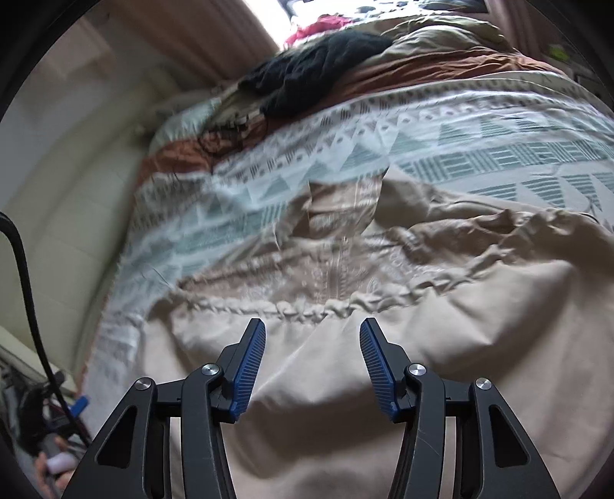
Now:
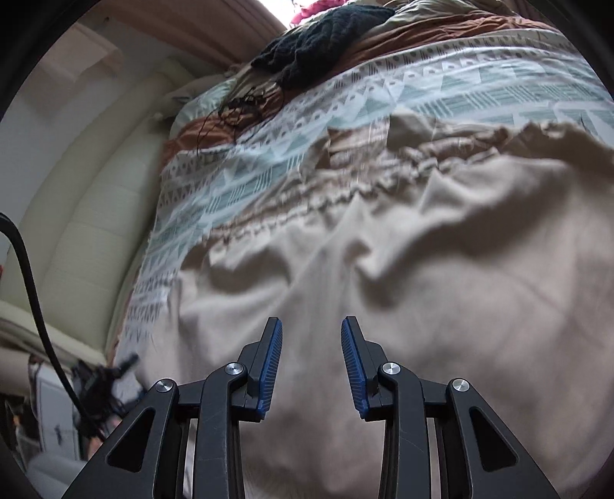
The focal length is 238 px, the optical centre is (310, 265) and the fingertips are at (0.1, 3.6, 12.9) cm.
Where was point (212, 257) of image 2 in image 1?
[175, 323]
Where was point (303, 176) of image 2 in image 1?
[279, 240]
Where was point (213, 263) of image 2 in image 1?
[175, 331]
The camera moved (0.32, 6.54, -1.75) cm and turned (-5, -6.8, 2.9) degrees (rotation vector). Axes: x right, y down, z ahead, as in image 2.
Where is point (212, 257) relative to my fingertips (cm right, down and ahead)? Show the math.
Same point in image 1: (175, 323)
Lens distortion: too large to triangulate
Estimated depth ≈ 32.6 cm
Right of the camera ≈ -14.3 cm
Down from the camera ≈ -1.1 cm
From the fingertips = (right, down, depth) - fingertips = (-14.3, -1.1, 32.6) - (0.1, 3.6, 12.9) = (-14.4, -4.7, 19.7) cm
Between the fingers? no
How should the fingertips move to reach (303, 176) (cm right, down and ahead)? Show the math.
Same point in image 1: (279, 240)
Lens distortion: too large to triangulate
Estimated depth ≈ 30.3 cm
Right of the camera ≈ -0.9 cm
Down from the camera ≈ -11.9 cm
From the fingertips = (right, down, depth) - fingertips = (-0.9, -11.9, 30.3) - (0.1, 3.6, 12.9) = (-1.0, -15.5, 17.4) cm
Between the fingers? no
